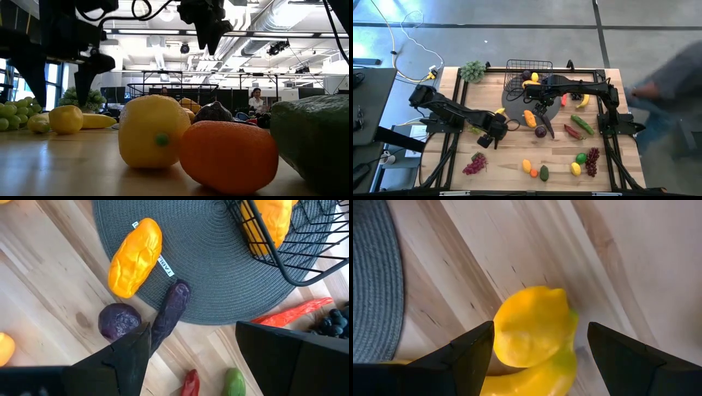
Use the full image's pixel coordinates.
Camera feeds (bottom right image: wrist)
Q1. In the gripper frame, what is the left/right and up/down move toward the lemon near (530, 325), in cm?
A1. left by 0.9 cm, up by 0.1 cm

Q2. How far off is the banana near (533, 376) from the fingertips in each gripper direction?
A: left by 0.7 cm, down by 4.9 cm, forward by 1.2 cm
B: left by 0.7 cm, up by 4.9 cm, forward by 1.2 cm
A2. A: left by 0.7 cm, down by 4.9 cm, forward by 1.2 cm

